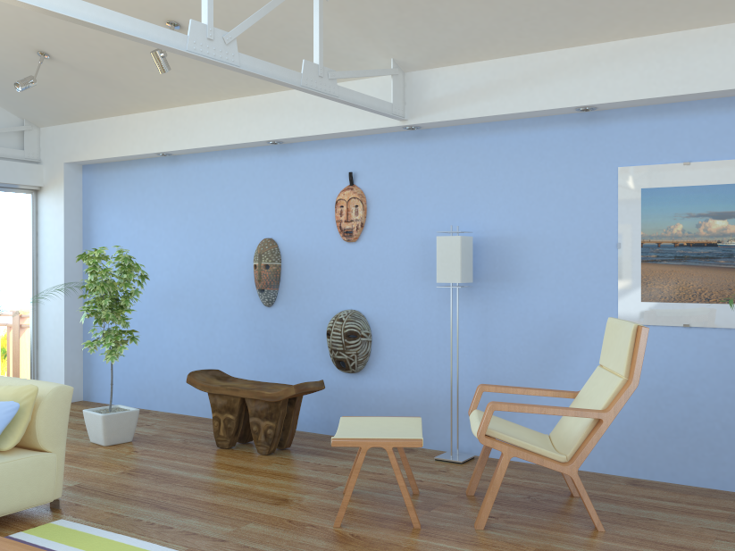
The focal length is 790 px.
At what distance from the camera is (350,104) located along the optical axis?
4741mm

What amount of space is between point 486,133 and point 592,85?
32.0 inches

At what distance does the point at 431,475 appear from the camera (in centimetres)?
477

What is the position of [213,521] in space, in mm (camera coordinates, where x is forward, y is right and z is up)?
(3923, -757, -1214)

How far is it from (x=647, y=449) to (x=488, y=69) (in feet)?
8.20

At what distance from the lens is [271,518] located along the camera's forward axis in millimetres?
3972

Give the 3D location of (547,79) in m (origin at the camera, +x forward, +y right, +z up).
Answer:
(4.74, 1.09, 1.18)

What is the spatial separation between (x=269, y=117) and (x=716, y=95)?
310 cm

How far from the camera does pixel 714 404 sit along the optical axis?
4443mm

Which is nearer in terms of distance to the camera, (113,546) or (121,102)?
(113,546)

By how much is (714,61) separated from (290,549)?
332cm

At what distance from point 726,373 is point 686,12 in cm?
198

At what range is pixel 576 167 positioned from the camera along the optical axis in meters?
4.85

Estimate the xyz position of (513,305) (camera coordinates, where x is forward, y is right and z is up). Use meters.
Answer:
(5.09, 0.94, -0.20)

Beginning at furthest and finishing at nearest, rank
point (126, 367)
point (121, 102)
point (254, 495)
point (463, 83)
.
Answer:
point (126, 367) → point (121, 102) → point (463, 83) → point (254, 495)

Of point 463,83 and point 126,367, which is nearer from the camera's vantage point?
point 463,83

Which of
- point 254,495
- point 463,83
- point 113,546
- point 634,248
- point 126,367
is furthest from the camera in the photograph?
point 126,367

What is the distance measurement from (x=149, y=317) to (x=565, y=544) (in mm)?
4456

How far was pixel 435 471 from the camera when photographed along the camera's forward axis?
484cm

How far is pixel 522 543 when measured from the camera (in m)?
3.60

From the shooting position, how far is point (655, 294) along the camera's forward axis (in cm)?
460

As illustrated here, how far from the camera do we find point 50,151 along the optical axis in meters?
7.35

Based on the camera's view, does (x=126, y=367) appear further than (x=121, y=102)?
Yes
